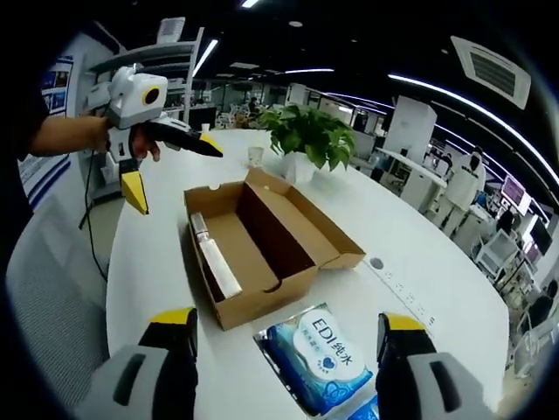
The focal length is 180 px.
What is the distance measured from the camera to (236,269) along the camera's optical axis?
0.334 meters

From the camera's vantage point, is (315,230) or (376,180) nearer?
(315,230)

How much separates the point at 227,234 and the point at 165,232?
0.157 m

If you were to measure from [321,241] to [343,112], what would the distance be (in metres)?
6.731

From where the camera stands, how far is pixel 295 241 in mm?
299

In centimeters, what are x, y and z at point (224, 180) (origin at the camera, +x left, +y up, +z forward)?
(22.4, 16.4, 62.0)

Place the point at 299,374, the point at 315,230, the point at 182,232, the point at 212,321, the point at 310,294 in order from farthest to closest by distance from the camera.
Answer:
1. the point at 315,230
2. the point at 182,232
3. the point at 310,294
4. the point at 212,321
5. the point at 299,374

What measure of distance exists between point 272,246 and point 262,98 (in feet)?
23.287

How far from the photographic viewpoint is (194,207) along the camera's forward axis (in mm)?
394

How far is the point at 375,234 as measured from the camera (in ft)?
1.718

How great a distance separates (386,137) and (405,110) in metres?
1.118

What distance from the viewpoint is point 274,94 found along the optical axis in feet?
18.256

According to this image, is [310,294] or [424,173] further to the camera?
[424,173]

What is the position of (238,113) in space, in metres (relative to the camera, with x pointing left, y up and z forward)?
(1.530, 3.511, 4.797)

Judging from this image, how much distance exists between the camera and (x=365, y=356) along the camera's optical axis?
0.230m

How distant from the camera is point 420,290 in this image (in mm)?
364

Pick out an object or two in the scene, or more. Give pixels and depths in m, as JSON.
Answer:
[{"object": "white table", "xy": [419, 254], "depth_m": 0.486}, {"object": "blue soft pack", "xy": [320, 358], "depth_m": 0.173}, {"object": "pale flat strip", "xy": [218, 267], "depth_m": 0.255}, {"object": "small cup", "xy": [255, 156], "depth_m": 0.732}, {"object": "potted plant", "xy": [309, 136], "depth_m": 0.566}]

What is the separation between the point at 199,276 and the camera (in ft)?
0.999
